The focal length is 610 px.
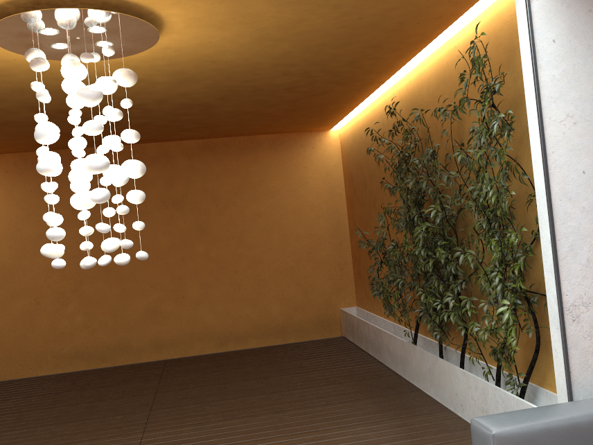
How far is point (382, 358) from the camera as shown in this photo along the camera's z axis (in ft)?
22.7

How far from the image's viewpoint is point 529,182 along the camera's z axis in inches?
155

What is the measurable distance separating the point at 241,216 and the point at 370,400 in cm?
391

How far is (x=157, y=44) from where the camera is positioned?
438 cm

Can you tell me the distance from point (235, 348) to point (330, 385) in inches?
110

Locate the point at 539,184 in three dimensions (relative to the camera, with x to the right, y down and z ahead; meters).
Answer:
(1.34, -0.21, 3.36)

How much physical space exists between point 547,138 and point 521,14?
2.32 feet

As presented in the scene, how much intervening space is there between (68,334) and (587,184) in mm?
7058

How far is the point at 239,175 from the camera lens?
8742 mm

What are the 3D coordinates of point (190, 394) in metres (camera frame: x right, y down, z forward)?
(-1.10, 1.78, 6.40)

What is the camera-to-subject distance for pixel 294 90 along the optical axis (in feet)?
20.4

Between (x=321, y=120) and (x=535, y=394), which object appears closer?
(x=535, y=394)

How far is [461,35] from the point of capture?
4.69 metres

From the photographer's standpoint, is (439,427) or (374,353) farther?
(374,353)

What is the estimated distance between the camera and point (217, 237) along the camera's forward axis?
868 centimetres

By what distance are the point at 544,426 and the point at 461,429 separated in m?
2.00

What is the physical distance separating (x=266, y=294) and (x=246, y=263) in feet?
1.72

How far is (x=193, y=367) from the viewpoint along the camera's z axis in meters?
7.72

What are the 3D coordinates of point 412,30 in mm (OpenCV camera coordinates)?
(876, -1446, 4614)

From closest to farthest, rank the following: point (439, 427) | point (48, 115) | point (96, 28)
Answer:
point (96, 28)
point (439, 427)
point (48, 115)

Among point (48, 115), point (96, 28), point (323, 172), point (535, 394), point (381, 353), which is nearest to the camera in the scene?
point (96, 28)

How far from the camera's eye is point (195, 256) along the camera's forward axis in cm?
862

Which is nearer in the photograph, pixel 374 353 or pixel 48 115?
pixel 48 115
